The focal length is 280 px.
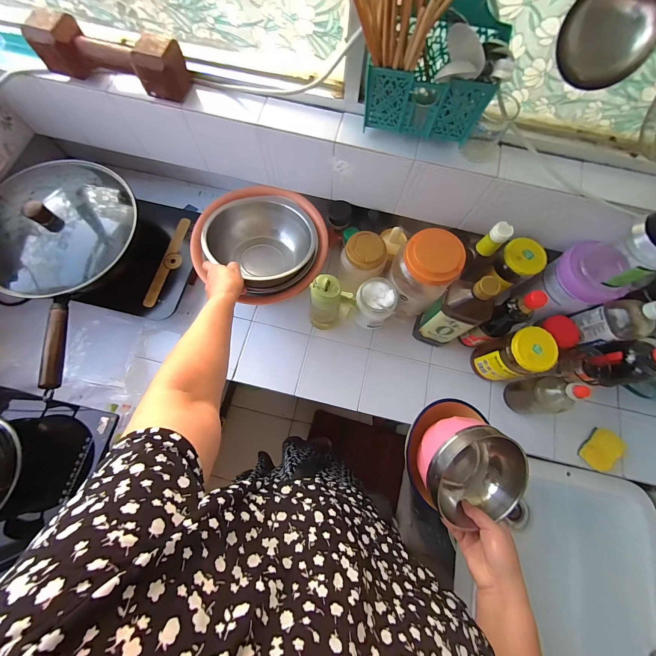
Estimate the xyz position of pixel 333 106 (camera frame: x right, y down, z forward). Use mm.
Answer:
(9, -414, 532)

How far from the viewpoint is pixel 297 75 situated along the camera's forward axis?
0.524 metres

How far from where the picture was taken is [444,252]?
562 mm

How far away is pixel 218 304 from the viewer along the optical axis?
1.450ft

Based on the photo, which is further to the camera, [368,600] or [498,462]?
[498,462]

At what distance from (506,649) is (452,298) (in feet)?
1.552

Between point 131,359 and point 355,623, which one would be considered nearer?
point 355,623

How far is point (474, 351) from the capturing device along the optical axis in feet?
2.289

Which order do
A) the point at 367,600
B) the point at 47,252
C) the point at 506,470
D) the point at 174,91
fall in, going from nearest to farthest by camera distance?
the point at 367,600 < the point at 506,470 < the point at 174,91 < the point at 47,252

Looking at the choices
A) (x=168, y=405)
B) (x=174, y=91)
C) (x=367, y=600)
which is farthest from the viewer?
(x=174, y=91)

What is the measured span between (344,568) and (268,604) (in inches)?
3.10

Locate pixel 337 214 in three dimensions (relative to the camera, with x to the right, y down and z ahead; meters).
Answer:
(0.022, -0.264, 0.660)

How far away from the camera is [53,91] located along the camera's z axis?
563 mm

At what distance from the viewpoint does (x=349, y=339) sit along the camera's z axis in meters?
0.710

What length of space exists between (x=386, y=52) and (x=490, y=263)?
1.404 feet

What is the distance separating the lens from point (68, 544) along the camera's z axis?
0.167 meters

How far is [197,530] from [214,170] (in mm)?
717

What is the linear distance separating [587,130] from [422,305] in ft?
1.372

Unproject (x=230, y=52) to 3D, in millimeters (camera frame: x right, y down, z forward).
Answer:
(-175, -491, 508)

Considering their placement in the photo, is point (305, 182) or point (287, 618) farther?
point (305, 182)

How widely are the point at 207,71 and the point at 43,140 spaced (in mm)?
543

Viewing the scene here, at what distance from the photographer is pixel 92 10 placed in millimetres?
502

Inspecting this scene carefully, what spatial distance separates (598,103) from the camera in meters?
0.469
